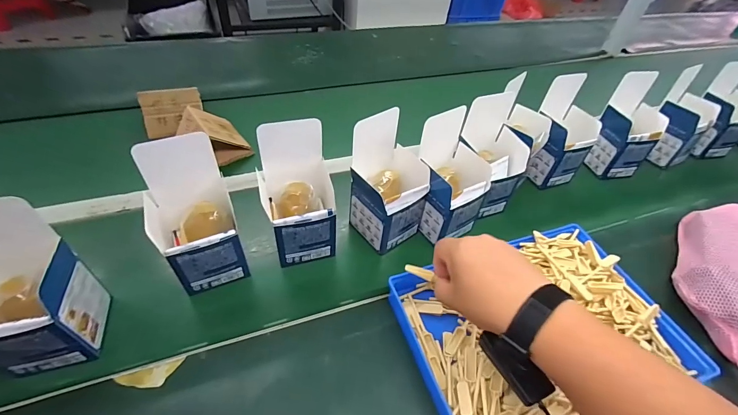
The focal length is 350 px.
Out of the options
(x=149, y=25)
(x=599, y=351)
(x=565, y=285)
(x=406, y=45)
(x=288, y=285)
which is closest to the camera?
(x=599, y=351)

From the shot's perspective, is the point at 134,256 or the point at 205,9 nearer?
the point at 134,256

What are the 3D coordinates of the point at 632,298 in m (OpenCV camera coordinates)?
(0.342, 0.118, 0.455)

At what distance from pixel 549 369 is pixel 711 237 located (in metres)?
0.460

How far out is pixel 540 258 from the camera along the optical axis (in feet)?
1.578

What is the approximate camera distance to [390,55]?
1009 mm

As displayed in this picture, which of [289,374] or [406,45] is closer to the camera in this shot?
[289,374]

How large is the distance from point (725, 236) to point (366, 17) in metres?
2.134

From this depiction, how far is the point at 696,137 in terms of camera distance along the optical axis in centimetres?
74.9

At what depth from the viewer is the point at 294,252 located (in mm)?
483

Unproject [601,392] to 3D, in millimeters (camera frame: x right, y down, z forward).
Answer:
(173, 138, 261)

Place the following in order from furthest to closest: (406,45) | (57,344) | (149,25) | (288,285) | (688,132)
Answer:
1. (149,25)
2. (406,45)
3. (688,132)
4. (288,285)
5. (57,344)

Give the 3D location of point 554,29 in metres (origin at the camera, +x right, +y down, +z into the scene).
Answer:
(0.650, -0.622, 1.224)

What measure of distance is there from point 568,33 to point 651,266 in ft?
3.257

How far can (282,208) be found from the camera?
0.478 meters

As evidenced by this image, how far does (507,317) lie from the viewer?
12.02 inches

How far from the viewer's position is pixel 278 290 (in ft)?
1.656

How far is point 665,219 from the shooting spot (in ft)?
2.006

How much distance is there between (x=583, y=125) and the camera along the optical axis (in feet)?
2.101

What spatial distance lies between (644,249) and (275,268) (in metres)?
0.592

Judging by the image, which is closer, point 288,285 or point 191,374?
point 191,374

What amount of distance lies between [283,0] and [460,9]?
3.706 ft

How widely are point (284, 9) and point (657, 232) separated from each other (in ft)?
6.879
